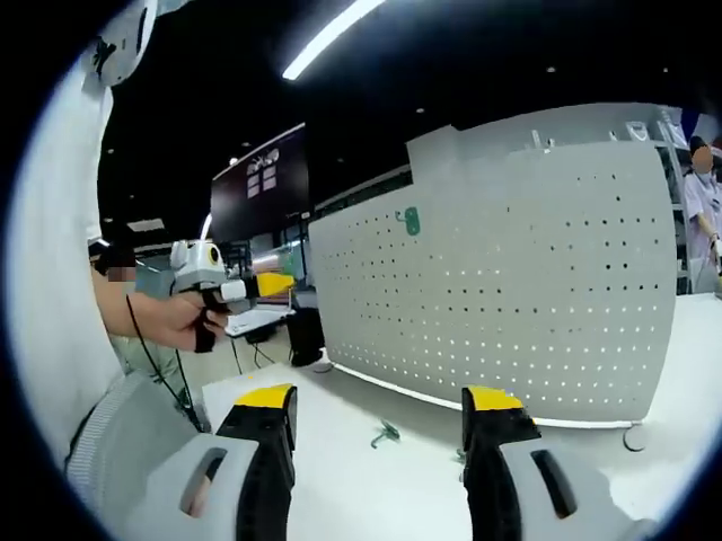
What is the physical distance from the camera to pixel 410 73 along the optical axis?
1.66 m

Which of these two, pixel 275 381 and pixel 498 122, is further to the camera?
pixel 498 122

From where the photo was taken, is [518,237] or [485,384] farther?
[485,384]

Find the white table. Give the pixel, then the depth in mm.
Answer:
(337, 473), 232 mm

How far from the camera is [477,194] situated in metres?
0.29

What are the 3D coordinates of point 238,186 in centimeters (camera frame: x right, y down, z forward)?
(-56.2, -37.5, 81.4)

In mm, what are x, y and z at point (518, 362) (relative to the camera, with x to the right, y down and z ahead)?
(199, 118, 275)

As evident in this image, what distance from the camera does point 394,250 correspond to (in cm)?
40.5

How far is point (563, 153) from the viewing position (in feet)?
0.63

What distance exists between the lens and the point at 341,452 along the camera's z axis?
27.7 centimetres

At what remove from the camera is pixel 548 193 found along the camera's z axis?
0.22m

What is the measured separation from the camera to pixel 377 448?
0.931ft

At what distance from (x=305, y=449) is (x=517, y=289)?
1.253ft

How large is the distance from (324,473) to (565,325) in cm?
36.7

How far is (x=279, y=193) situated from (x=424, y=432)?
793 millimetres

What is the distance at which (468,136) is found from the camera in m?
2.49

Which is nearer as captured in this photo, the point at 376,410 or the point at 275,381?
the point at 376,410

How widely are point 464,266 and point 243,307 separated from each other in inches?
12.18
